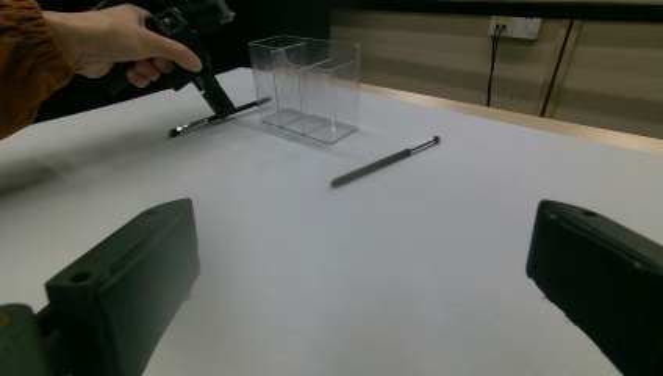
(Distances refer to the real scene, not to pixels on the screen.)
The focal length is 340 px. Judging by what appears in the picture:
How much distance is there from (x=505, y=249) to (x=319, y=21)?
1.343 metres

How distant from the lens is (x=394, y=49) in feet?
5.153

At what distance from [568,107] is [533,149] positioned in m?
1.206

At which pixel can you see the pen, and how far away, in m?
(194,122), 0.445 m

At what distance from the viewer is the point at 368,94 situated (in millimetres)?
531

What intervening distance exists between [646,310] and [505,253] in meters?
0.192

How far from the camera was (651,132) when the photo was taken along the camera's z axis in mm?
1198

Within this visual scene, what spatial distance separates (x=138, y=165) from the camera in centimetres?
36.9

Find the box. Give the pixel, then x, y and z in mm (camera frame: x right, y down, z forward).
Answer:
(307, 86), at (-26, -110, 371)

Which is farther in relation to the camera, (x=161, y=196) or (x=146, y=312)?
(x=161, y=196)

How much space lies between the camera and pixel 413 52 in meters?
1.530

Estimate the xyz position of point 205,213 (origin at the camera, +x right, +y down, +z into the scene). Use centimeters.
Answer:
(-10.8, 2.3, 29.2)

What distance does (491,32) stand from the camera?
4.279ft

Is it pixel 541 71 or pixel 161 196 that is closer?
pixel 161 196

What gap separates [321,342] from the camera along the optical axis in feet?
0.617

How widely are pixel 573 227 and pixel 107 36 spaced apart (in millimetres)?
398

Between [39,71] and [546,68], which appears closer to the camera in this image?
[39,71]

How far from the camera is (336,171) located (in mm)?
343

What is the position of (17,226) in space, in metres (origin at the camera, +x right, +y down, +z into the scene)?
(-0.265, 0.033, 0.286)
